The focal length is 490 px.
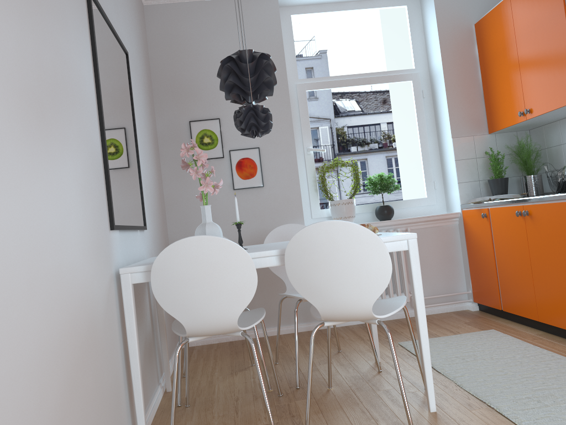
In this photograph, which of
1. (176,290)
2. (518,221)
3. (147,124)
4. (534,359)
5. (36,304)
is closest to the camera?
(36,304)

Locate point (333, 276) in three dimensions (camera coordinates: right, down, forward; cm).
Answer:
(26, 28, 196)

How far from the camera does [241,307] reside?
6.63ft

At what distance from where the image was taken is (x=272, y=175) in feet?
13.1

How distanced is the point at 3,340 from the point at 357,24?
4.00m

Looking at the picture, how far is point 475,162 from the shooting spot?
4022mm

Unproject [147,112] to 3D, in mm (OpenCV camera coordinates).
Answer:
(-867, -675, 3508)

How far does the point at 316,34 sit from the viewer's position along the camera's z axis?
4270mm

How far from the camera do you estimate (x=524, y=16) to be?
3412 millimetres

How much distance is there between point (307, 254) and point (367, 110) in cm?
259

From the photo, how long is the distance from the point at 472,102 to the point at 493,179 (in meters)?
0.69

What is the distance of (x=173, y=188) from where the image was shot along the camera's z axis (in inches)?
154

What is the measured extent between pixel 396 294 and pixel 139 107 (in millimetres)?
2412

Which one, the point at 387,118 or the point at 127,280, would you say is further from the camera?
the point at 387,118

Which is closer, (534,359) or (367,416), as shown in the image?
(367,416)

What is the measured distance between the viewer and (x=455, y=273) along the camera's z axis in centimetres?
406

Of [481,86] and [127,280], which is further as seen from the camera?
[481,86]

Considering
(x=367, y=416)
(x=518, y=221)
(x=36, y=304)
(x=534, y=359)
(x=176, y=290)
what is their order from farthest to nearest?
1. (x=518, y=221)
2. (x=534, y=359)
3. (x=367, y=416)
4. (x=176, y=290)
5. (x=36, y=304)

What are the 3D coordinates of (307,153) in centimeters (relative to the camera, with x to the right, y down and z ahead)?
(33, -46, 417)

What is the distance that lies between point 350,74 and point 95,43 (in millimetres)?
2637

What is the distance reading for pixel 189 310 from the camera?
6.59 feet

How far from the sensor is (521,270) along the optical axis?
3247 mm

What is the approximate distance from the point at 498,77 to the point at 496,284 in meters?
1.60
